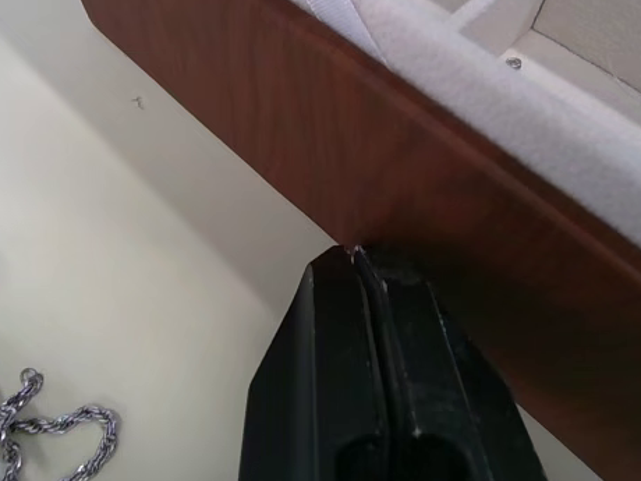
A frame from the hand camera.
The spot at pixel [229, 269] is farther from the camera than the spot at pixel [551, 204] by 4.8cm.
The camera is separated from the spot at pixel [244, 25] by 8.2cm.
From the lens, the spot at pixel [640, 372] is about 6.8cm away.
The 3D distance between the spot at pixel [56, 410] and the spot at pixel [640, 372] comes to 9.1cm.
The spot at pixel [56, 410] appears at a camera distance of 9.7cm.
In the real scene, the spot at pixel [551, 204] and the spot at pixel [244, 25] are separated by 5.1cm, point to point.
